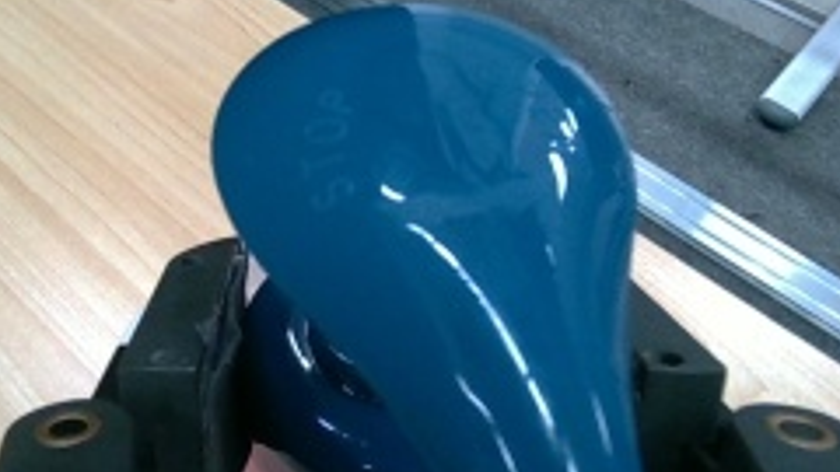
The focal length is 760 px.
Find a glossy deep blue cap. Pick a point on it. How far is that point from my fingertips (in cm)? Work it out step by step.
Where the fingertips would meet: pixel (377, 298), depth ≈ 11.2 cm
Glossy deep blue cap: pixel (425, 162), depth ≈ 6.5 cm
Ahead = object depth - fingertip depth = 6.5 - 11.2 = -4.7 cm
Right of the fingertips ≈ 0.0 cm
Down from the fingertips ≈ -1.4 cm
Total distance = sqrt(ahead^2 + right^2 + down^2) = sqrt((-4.7)^2 + 0.0^2 + (-1.4)^2) = 4.9 cm
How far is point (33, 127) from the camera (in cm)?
34.6
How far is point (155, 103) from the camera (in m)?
0.356
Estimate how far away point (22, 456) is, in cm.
6.5
